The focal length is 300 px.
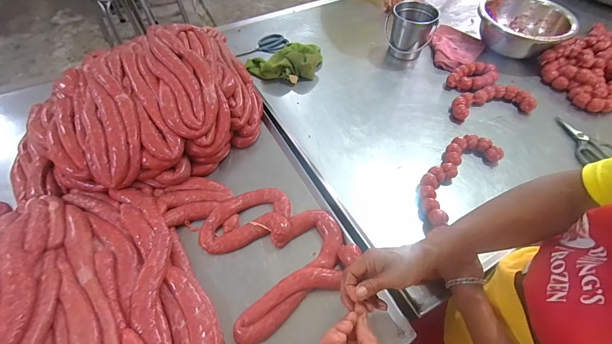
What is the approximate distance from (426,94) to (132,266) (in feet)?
2.79

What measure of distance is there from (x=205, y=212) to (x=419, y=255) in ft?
1.41

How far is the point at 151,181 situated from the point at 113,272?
0.683 feet

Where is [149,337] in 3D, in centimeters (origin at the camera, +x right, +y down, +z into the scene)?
(-23.3, 24.5, 44.8)

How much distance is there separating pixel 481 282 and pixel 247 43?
977mm

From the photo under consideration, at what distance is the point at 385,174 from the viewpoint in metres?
0.71

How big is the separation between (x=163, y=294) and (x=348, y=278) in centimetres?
31.6

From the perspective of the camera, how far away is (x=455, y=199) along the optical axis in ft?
2.22

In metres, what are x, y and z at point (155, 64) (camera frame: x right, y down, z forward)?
(-0.365, -0.261, 0.732)

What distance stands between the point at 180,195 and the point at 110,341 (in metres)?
0.30

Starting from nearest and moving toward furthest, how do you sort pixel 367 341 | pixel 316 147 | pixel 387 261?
pixel 367 341 < pixel 387 261 < pixel 316 147

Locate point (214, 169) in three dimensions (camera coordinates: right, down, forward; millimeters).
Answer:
(-221, -7, 725)

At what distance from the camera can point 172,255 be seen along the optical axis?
569 mm

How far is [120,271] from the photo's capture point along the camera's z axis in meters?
0.51

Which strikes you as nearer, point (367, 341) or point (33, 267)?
point (367, 341)

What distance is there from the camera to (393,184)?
696 millimetres

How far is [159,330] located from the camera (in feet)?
1.51

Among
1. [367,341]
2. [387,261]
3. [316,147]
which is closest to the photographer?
[367,341]

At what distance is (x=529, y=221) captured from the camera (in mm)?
430

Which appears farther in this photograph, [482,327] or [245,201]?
[245,201]

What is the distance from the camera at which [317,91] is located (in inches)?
35.05

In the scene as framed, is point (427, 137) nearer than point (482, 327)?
No

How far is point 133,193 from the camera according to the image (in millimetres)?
629
